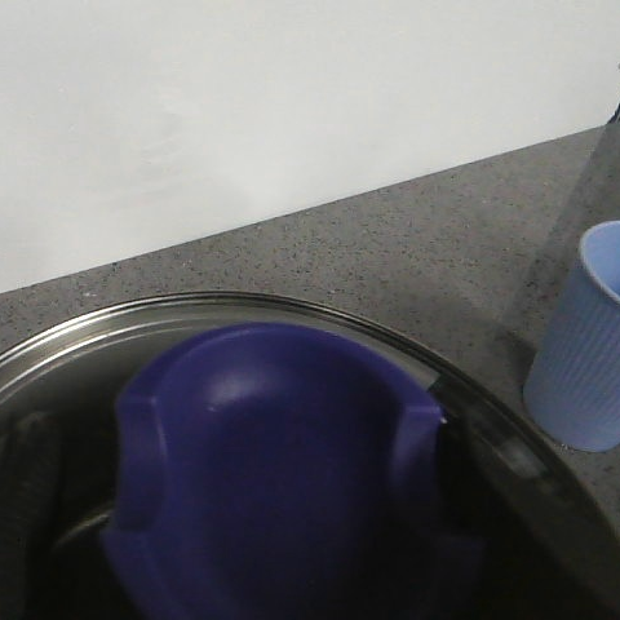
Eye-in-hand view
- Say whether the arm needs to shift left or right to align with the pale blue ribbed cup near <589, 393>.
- right
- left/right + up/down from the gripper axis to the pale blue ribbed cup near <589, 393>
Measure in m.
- 0.17 meters right and 0.09 meters down
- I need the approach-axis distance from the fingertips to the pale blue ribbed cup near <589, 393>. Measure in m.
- 0.18 meters
